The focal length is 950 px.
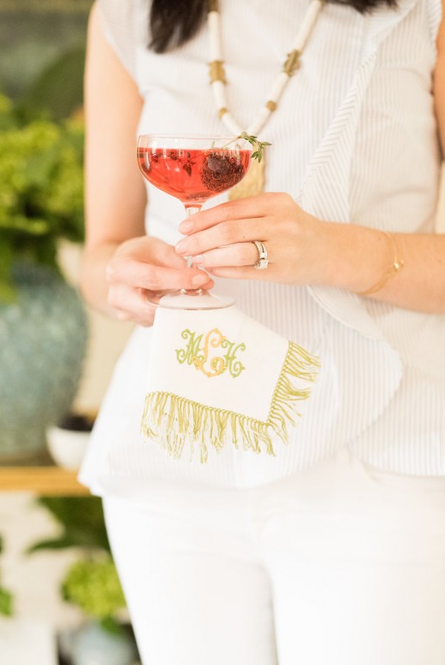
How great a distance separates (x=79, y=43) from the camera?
2.29 meters

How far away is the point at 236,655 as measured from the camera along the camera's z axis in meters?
1.11

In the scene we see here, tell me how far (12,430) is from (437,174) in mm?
1017

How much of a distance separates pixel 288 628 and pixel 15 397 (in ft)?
2.85

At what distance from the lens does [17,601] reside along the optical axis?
101 inches

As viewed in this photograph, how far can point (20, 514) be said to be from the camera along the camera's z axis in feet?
8.32

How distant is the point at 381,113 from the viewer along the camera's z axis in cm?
105

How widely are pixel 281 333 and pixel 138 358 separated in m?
0.18

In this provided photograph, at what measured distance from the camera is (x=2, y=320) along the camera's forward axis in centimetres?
174

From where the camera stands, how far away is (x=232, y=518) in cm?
104

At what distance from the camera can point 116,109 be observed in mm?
1244

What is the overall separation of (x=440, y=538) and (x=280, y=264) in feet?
1.23

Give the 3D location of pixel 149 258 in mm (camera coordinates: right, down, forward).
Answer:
(-78, -79, 1019)

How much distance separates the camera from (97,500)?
2042 millimetres

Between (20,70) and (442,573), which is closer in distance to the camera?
(442,573)

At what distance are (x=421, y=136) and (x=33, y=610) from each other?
1.92 meters

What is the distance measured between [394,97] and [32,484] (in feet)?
3.43

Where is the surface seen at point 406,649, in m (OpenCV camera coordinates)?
(0.20, 0.35, 1.04)

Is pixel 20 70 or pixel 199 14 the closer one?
pixel 199 14

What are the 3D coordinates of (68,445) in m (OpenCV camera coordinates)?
(-0.29, 0.21, 1.75)
